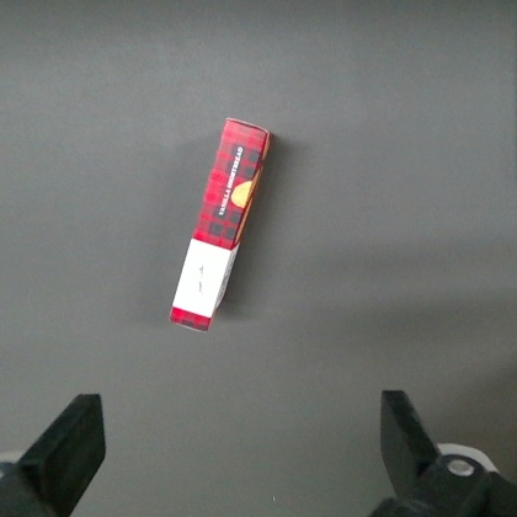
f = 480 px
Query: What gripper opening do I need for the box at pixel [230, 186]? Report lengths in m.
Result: Width-wise, the box at pixel [230, 186] comes in at 0.046 metres.
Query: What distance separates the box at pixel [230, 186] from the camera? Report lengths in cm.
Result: From the lens, the box at pixel [230, 186] is about 47.1 centimetres away.
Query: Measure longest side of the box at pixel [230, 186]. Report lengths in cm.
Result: End to end, the box at pixel [230, 186] spans about 21.5 centimetres.
